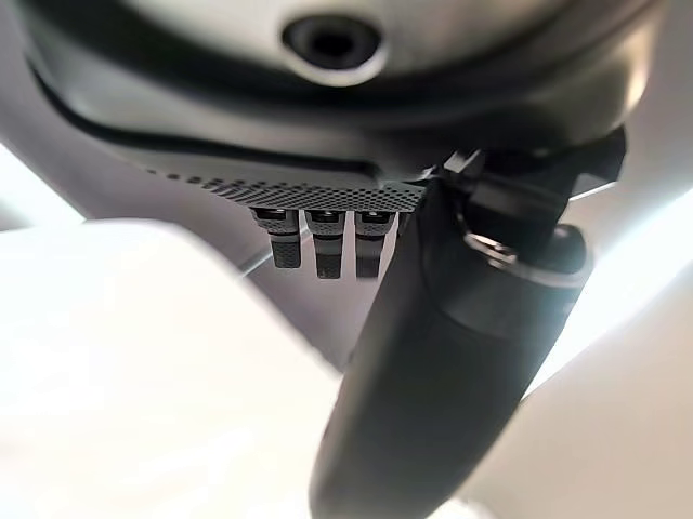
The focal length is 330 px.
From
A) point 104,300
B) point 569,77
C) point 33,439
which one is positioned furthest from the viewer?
point 104,300

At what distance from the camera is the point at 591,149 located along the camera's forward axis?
0.061 meters

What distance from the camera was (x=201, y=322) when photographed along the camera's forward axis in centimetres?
24.2

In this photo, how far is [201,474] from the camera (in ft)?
0.574

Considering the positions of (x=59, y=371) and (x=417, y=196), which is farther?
(x=59, y=371)

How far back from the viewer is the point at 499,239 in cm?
6.1

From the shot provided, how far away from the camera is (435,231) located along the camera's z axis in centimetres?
6.2

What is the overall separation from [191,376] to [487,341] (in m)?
0.200

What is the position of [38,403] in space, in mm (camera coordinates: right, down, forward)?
(-145, 59, 145)

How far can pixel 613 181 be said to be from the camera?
6.7 cm

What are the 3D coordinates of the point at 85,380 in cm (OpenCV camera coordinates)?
(-13.8, 5.4, 16.3)

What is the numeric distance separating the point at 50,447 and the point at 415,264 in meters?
0.181

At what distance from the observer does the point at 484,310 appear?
0.060 metres

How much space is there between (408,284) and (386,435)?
0.130 feet

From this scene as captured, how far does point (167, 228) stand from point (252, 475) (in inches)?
8.56

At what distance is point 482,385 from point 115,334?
20.6 centimetres

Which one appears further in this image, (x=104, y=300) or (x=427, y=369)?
(x=104, y=300)

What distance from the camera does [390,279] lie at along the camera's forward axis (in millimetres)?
69

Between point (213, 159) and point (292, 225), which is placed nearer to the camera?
point (213, 159)

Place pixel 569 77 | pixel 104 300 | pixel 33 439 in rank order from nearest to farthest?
pixel 569 77
pixel 33 439
pixel 104 300

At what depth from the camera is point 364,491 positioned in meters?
0.087

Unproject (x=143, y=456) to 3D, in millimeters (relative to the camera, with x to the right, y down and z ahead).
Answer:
(-107, 91, 161)

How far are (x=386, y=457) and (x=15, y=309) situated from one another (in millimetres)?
202
